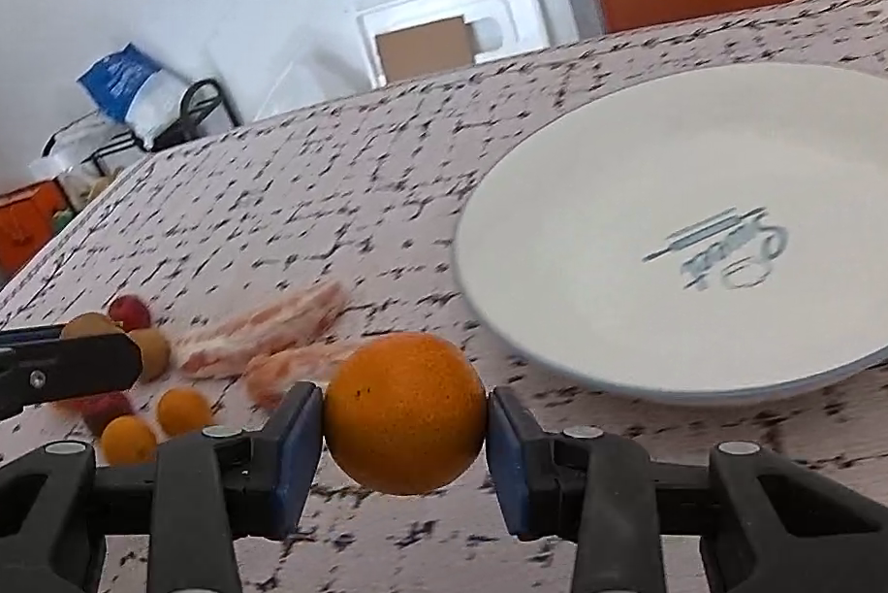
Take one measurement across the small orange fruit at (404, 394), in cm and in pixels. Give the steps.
Real size ~ 3.0 cm
Endpoints: (404, 334), (404, 494)
Apparent size = 494 - 334 = 160 px
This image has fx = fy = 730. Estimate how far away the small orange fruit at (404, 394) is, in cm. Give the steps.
Distance = focal length * real size / apparent size = 730 * 3.0 / 160 = 13.7 cm
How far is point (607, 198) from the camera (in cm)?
30.7
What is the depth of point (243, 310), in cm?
35.4
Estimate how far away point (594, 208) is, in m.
0.30
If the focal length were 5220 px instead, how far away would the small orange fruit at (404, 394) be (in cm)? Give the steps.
Distance = focal length * real size / apparent size = 5220 * 3.0 / 160 = 97.9 cm
